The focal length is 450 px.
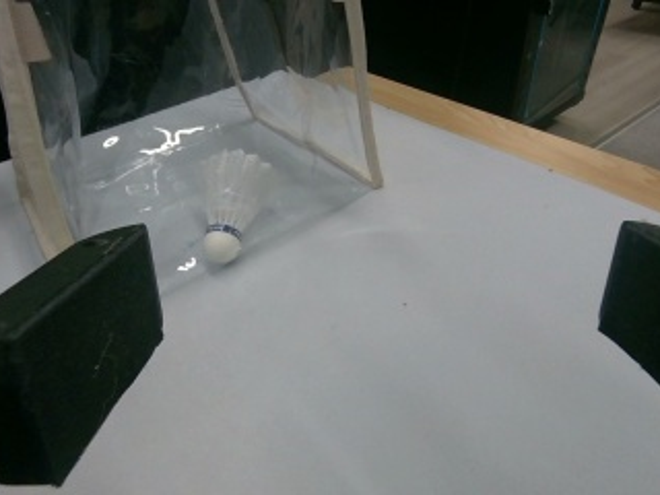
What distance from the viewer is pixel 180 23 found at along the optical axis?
0.430m

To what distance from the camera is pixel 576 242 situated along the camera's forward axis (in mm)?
313

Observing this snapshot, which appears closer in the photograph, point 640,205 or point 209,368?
point 209,368

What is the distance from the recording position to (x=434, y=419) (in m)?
0.225

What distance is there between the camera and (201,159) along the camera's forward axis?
450 mm

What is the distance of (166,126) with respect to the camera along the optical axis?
0.483 meters

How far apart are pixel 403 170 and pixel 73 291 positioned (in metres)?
0.361

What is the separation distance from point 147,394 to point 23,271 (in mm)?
166

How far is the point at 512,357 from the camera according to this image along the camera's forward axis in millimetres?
247

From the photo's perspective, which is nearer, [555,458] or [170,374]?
[555,458]

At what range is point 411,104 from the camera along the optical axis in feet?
1.823

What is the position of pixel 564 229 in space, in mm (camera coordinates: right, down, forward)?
(173, -13, 323)

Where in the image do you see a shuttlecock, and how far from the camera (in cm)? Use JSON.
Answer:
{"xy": [225, 203], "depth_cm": 34.4}

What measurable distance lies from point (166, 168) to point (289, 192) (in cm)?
13.8

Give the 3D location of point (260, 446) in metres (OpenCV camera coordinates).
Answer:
(-0.034, 0.099, 0.223)

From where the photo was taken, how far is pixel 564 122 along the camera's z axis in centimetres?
194.7

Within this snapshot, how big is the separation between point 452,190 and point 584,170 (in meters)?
0.146

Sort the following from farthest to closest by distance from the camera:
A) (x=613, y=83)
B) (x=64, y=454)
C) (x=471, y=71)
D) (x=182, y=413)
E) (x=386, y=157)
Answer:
(x=613, y=83) > (x=471, y=71) > (x=386, y=157) > (x=182, y=413) > (x=64, y=454)
